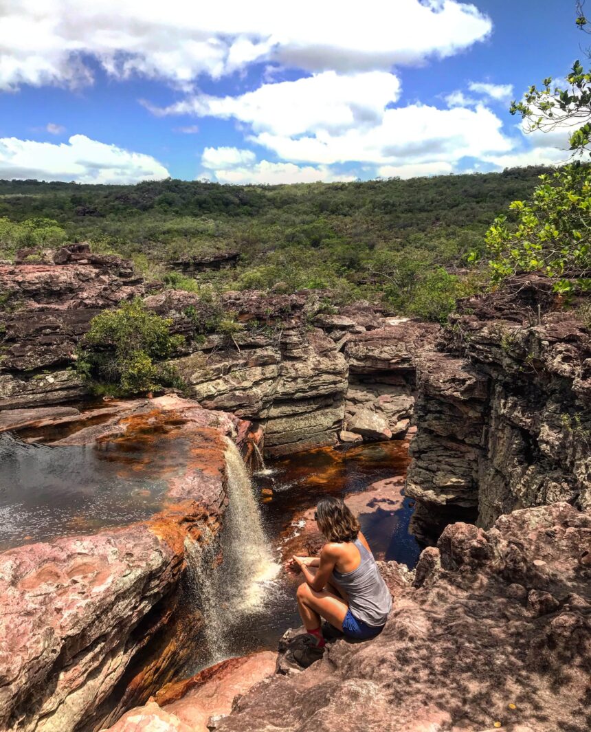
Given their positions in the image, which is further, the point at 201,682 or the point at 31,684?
the point at 201,682

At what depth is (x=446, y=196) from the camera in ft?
215

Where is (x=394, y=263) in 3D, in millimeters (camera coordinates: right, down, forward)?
(8146, -8400, 37562)

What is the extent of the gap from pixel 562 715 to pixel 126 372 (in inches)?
657

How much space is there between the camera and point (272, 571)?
38.9ft

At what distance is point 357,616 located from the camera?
458cm

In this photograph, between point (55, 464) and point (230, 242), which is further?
point (230, 242)

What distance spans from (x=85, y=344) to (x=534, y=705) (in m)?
18.4

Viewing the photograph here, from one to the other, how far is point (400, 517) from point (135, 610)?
10.5 m

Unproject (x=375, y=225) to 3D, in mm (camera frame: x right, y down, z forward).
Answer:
(10010, -17528, 57250)

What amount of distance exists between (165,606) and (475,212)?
56.3 meters

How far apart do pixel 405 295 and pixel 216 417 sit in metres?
23.7

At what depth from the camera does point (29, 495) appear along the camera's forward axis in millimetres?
9945

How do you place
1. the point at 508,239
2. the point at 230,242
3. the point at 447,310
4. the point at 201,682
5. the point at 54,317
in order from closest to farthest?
the point at 508,239 < the point at 201,682 < the point at 54,317 < the point at 447,310 < the point at 230,242

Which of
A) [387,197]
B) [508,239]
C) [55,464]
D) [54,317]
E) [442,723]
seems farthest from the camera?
[387,197]

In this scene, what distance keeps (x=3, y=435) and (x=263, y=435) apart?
32.3ft

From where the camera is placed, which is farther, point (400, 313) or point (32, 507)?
point (400, 313)

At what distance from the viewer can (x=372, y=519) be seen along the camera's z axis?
15219 mm

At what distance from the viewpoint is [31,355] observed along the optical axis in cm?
1720

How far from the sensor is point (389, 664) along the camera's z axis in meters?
3.87

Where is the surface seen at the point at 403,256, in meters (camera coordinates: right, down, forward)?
(9.28, -9.37, 39.25)

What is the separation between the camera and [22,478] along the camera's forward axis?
10852mm

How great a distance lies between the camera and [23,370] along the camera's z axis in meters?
17.0
